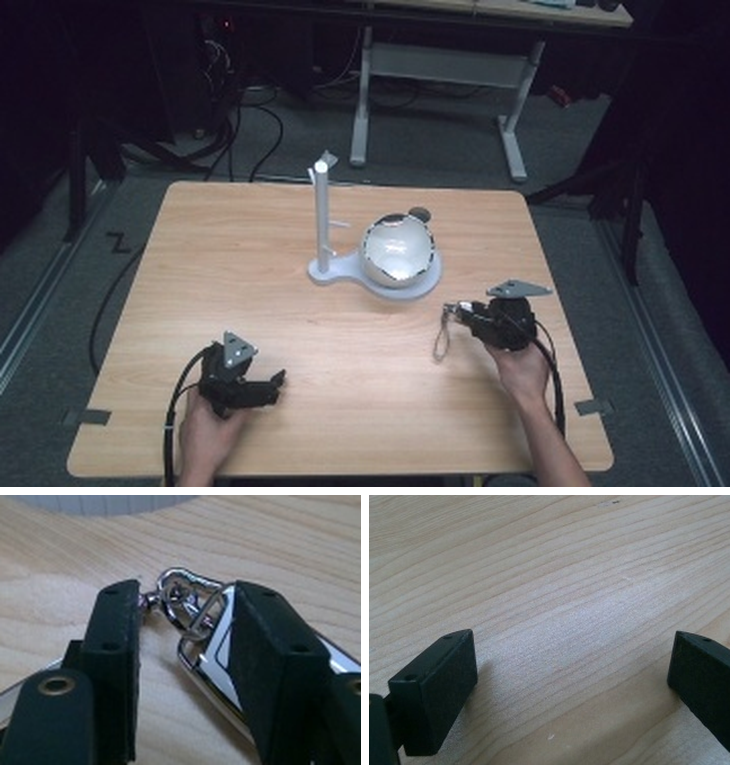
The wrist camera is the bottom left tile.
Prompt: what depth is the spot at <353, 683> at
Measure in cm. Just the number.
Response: 7.5

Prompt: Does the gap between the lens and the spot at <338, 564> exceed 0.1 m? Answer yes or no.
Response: Yes

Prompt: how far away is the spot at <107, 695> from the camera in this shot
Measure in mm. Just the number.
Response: 79

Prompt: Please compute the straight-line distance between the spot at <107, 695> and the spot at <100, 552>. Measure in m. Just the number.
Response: 0.110

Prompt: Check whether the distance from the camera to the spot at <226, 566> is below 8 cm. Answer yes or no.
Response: No

